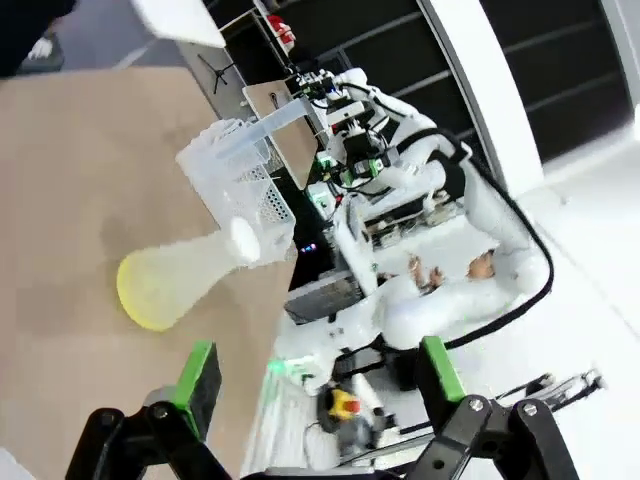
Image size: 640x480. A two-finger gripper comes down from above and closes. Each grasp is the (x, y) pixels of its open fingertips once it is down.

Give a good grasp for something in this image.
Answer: [[215, 215], [236, 289]]

